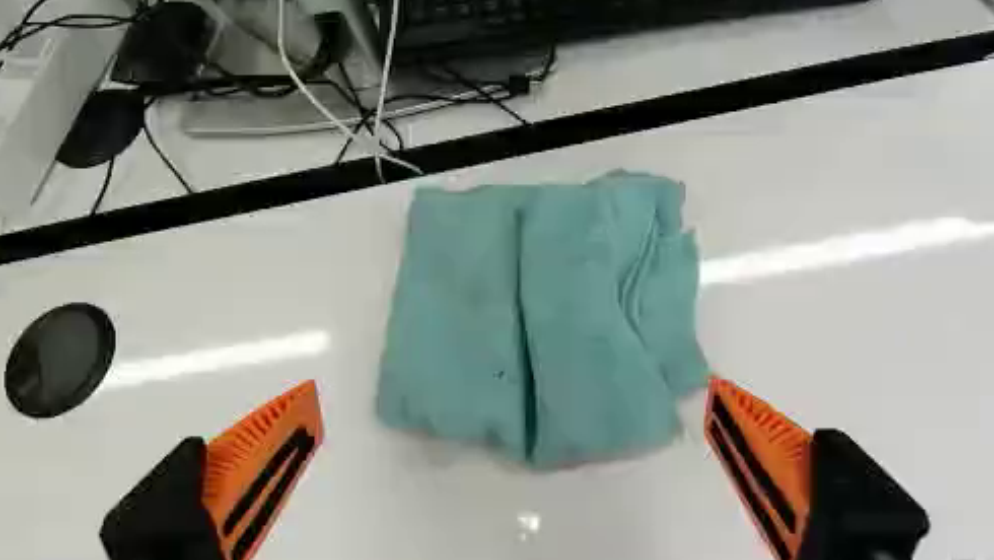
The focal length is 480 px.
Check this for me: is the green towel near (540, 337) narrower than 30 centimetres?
Yes.
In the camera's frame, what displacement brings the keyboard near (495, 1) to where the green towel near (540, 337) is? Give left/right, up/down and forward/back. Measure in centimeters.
right 3.2, down 28.1, back 10.2
